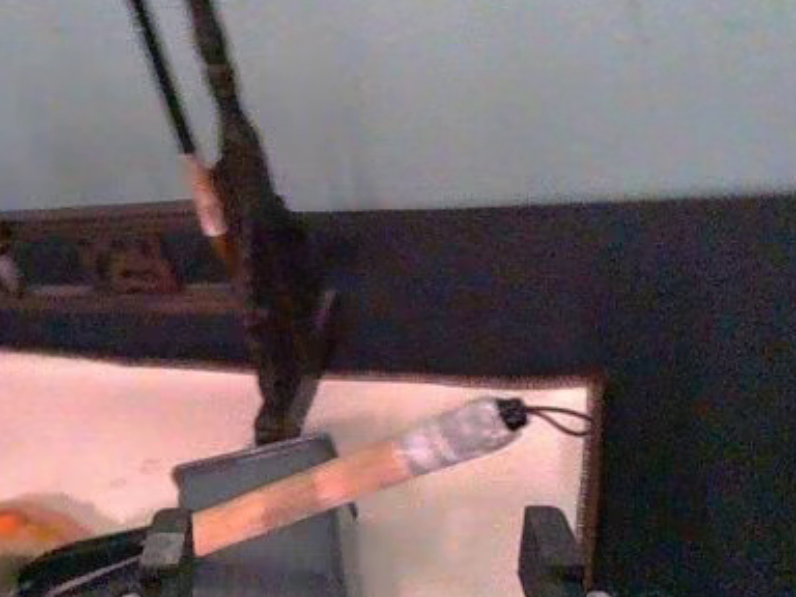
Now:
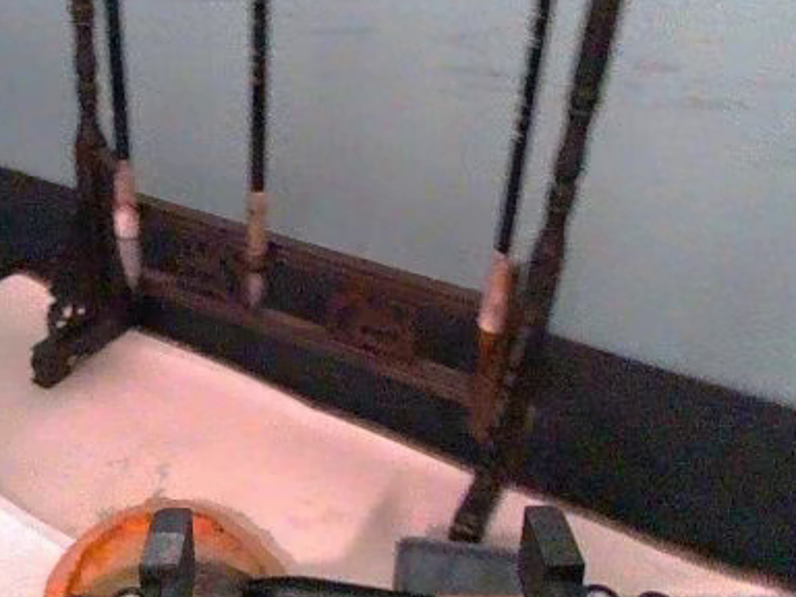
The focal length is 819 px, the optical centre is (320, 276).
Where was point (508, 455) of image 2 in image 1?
[299, 347]
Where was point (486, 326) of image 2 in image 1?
[211, 231]
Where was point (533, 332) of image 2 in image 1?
[256, 221]
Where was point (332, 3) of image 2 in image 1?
out of view
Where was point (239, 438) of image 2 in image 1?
[58, 421]
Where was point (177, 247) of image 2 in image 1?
out of view
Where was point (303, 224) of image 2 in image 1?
[101, 187]
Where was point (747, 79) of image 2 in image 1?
out of view
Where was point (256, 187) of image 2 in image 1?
out of view
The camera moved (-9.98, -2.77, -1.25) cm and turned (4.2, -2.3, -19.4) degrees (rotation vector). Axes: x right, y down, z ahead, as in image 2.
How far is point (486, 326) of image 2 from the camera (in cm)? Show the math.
Same point in image 1: (211, 231)
Lens distortion: small
Corrected for the turn = (211, 231) rotated by (-4.2, 2.3, 19.4) degrees = (255, 262)
Disparity in x = 255 - 486 = -231 px
Pixels from centre = 255 - 320 = -65 px
Depth = (focal length × move right - pixels from centre × move ahead) / disparity = (819 × (-9.98) - (-65) × (-1.25)) / (-231) = (-8173.62 - 81.25) / (-231) = -8254.87 / (-231) = 35.7 cm
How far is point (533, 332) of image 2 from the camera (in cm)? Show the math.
Same point in image 1: (256, 221)
Lens distortion: small
Corrected for the turn = (256, 221) rotated by (-4.2, 2.3, 19.4) degrees = (300, 268)
Disparity in x = 300 - 533 = -233 px
Pixels from centre = 300 - 320 = -20 px
Depth = (focal length × move right - pixels from centre × move ahead) / disparity = (819 × (-9.98) - (-20) × (-1.25)) / (-233) = (-8173.62 - 25) / (-233) = -8198.62 / (-233) = 35.2 cm
